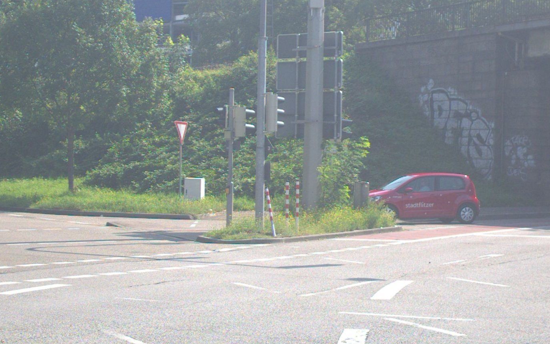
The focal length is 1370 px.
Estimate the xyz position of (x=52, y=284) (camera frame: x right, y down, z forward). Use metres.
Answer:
(-3.01, 1.52, 18.58)

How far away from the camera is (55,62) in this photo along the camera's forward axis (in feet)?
160

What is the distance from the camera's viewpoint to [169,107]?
51.3m

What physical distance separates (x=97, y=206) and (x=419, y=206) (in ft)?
36.9

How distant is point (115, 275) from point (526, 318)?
23.5 feet

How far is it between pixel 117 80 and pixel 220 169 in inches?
202

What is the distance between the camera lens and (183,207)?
4325 cm

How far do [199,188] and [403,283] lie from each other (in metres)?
25.7

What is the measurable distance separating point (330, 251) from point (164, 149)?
91.7 ft

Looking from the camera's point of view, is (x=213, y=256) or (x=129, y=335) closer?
(x=129, y=335)

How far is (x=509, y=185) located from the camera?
4911 cm

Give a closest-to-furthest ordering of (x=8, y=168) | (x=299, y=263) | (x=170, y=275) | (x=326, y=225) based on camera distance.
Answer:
1. (x=170, y=275)
2. (x=299, y=263)
3. (x=326, y=225)
4. (x=8, y=168)

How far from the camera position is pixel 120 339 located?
1300 cm

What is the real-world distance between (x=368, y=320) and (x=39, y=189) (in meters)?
41.1

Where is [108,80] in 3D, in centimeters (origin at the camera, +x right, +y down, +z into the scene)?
(-595, -325, 4906)

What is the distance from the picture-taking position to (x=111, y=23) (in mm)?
49654

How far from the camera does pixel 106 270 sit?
21026 mm

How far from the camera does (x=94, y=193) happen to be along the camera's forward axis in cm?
5035

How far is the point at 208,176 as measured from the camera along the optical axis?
48.2m

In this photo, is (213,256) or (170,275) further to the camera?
(213,256)

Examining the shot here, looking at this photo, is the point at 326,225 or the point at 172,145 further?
the point at 172,145

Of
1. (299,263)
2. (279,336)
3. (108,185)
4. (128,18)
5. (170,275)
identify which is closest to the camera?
(279,336)

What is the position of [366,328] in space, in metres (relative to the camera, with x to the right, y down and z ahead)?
(0.93, 1.58, 13.99)
